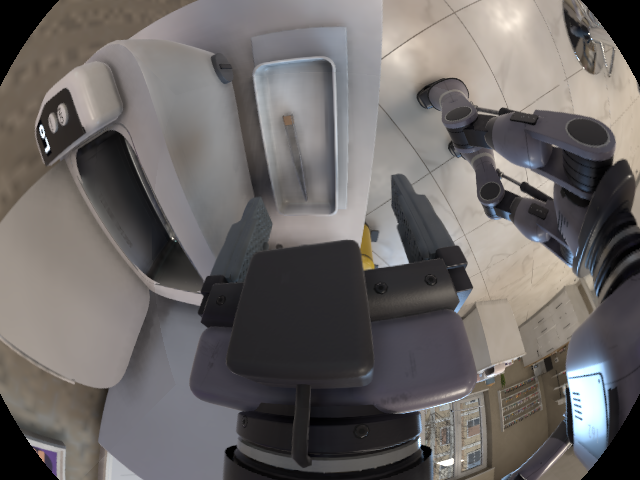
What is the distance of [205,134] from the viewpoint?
0.136 meters

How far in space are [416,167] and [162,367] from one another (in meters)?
1.187

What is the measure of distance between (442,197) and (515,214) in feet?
2.135

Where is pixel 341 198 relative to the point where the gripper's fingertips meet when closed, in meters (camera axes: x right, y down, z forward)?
(0.024, -0.027, 0.132)

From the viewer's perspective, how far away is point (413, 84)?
27.16 inches

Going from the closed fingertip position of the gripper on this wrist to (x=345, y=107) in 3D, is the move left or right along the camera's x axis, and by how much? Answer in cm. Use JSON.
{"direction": "right", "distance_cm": 2.2}

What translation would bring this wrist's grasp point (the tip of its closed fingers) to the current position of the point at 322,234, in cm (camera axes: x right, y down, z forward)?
(-0.1, 2.1, 18.8)

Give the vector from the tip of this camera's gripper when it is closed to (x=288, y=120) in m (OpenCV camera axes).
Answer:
(-0.040, -0.102, 0.052)

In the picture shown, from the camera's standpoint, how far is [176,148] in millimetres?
105

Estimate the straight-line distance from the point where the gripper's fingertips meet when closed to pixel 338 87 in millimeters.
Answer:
135

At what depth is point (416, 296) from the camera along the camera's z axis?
0.062m

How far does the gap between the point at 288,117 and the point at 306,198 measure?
108 mm

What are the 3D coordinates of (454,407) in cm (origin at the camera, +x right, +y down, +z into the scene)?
(209.2, 260.6, 212.3)

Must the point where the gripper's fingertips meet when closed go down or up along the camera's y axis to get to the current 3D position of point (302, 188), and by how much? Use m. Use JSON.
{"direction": "up", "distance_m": 0.037}

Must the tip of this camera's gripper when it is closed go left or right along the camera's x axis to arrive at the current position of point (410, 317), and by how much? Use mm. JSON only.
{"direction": "right", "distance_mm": 22}

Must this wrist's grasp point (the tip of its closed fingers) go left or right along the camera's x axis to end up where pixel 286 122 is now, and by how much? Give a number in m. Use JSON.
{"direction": "left", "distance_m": 0.042}

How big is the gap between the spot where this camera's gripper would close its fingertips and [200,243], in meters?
0.109

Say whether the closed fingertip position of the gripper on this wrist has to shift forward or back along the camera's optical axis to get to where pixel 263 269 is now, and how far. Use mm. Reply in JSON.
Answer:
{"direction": "back", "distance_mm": 101}

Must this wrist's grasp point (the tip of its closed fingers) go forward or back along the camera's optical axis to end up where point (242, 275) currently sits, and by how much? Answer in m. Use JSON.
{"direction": "back", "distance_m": 0.043}

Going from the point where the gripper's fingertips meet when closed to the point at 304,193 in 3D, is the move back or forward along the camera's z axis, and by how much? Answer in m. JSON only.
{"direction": "forward", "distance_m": 0.121}
